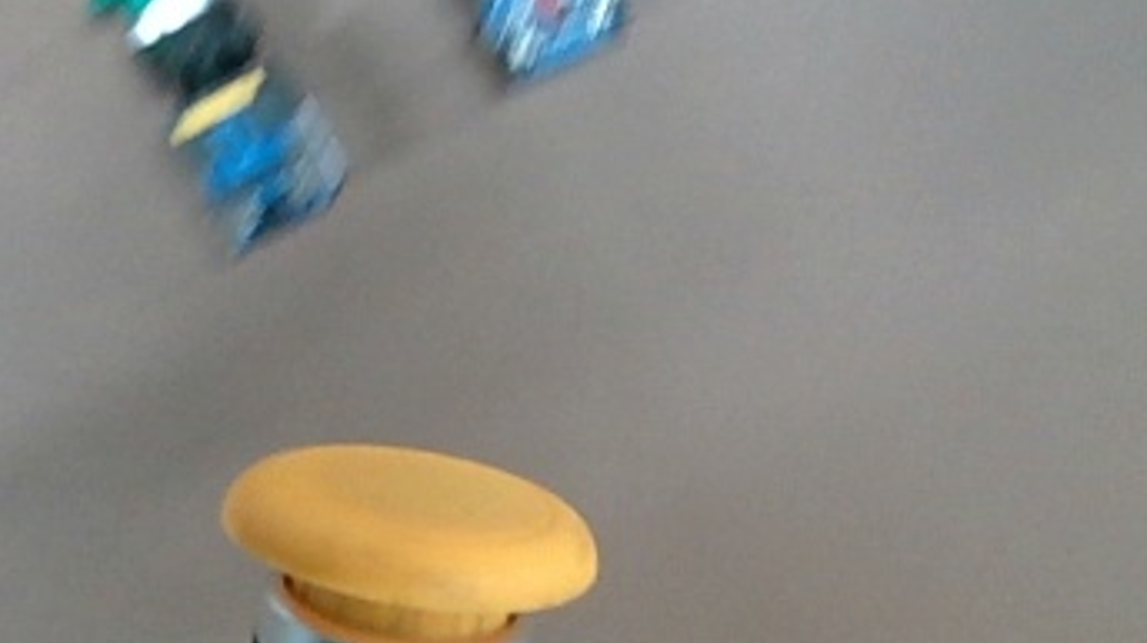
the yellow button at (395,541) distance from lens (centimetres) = 13
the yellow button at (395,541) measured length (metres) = 0.04
